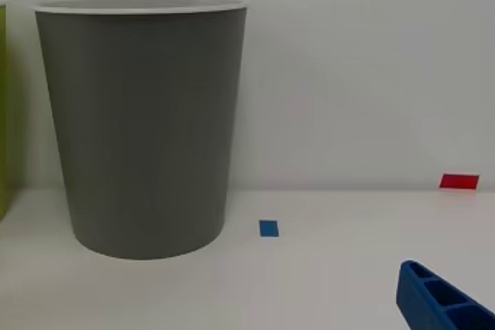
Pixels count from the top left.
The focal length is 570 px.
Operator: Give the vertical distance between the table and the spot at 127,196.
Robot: 2.6 inches.
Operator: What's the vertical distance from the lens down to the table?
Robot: 10.5 inches.
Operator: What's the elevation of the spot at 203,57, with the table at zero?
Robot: 7.5 inches.
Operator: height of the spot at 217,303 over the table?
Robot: 0.0 inches.
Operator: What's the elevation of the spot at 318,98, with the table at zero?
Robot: 4.5 inches.
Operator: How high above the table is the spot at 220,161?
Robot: 3.3 inches.
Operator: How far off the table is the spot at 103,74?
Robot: 7.0 inches.
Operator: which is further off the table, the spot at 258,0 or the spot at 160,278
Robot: The spot at 258,0.
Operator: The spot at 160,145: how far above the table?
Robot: 4.5 inches.
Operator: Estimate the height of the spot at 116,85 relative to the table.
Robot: 6.7 inches.
